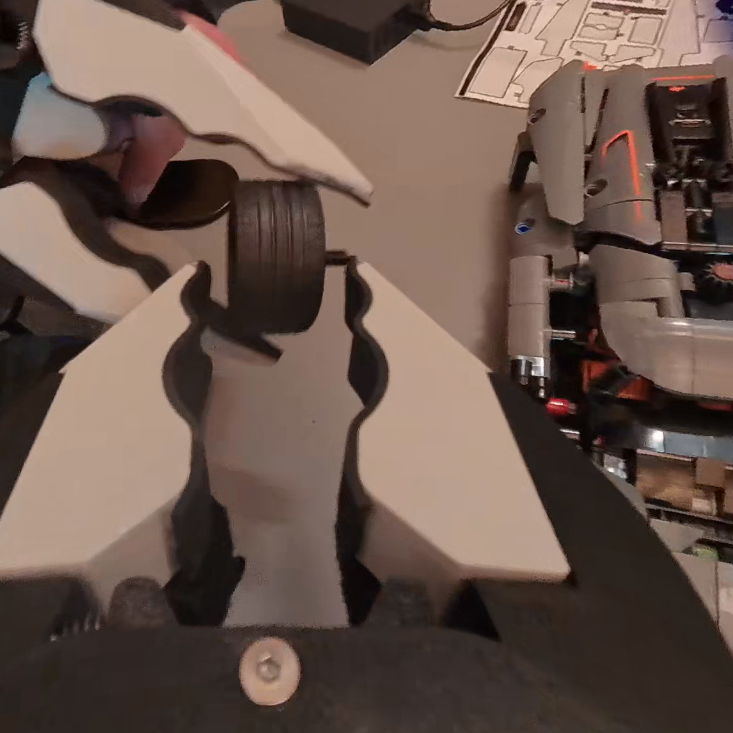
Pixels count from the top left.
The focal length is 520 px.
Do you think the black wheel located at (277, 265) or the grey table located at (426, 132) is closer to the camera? the black wheel
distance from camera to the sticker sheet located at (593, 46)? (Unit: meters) 0.367 m
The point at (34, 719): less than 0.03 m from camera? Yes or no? no
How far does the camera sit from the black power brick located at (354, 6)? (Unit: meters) 0.373 m
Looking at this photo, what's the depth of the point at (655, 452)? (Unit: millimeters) 199 mm
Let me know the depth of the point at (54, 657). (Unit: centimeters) 4.9 cm
